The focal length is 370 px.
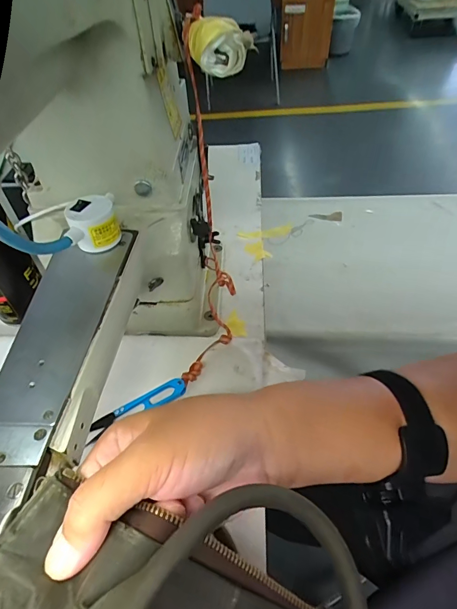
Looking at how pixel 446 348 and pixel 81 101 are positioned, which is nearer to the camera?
pixel 81 101

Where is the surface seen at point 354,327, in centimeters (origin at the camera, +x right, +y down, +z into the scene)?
(22.8, 4.2, 67.3)

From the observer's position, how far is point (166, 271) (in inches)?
13.83

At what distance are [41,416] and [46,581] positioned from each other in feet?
0.26

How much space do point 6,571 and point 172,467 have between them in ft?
0.25

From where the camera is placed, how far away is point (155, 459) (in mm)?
175

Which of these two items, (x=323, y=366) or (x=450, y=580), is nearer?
(x=450, y=580)

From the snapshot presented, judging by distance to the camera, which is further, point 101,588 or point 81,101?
point 81,101

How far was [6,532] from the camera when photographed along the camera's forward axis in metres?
0.16

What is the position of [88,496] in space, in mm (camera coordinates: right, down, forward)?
(-62, 85, 165)

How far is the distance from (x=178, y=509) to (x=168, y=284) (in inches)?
8.86

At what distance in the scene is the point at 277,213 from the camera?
0.95m

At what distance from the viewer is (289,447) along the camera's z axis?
0.21 meters

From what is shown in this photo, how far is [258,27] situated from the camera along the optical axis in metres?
1.93

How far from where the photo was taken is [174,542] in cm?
15.5

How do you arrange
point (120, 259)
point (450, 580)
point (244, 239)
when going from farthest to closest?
point (244, 239)
point (450, 580)
point (120, 259)

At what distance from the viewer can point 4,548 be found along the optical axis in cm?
16.2

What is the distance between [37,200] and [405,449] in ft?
1.16

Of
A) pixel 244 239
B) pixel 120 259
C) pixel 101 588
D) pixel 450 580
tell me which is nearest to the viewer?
pixel 101 588

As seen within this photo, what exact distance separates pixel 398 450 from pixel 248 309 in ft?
0.81

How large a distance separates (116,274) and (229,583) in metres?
0.20

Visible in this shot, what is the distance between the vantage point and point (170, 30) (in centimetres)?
26.9

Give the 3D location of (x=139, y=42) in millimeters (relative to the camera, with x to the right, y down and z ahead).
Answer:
(-57, -168, 238)
